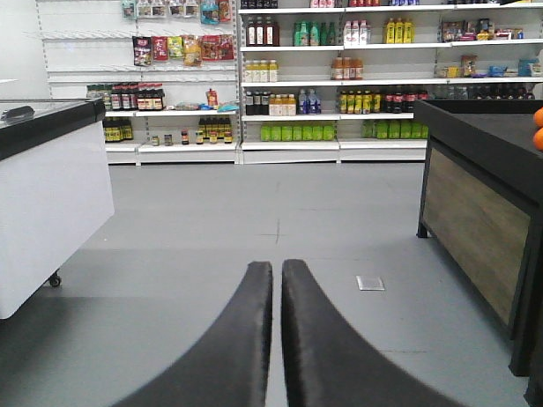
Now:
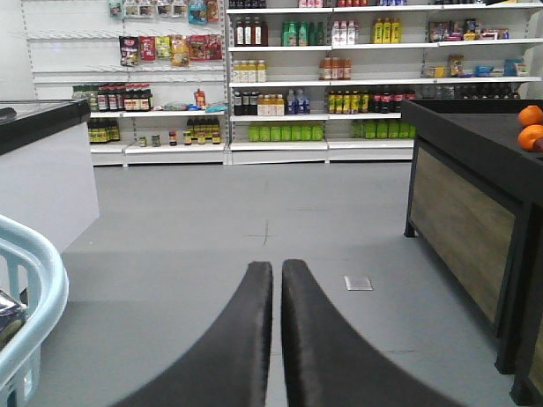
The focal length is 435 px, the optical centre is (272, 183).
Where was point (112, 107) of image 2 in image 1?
[125, 106]
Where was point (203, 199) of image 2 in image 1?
[214, 198]
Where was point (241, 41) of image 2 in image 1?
[253, 41]
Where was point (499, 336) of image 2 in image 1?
[513, 338]
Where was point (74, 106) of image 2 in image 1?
[90, 105]
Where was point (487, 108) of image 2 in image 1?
[501, 109]
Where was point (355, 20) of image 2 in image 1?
[367, 20]
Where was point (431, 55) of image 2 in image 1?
[444, 55]
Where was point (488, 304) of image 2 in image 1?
[502, 305]
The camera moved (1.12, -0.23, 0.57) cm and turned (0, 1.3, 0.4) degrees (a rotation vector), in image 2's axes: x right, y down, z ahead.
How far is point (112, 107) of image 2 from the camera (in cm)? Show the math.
In image 1: (125, 106)
Lens distortion: small
With the camera's turn undone = (125, 106) rotated by (0, -1.3, -0.4) degrees = (113, 106)
Parallax in x = 113 - 112 = 1 px, too small to triangulate
Depth: about 393.6 cm
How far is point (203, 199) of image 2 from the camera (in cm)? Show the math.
In image 1: (214, 198)
Lens distortion: small
With the camera's turn undone = (214, 198) rotated by (0, -1.3, -0.4) degrees = (204, 198)
Parallax in x = 204 - 203 = 1 px, too small to triangulate
Depth: about 307.9 cm
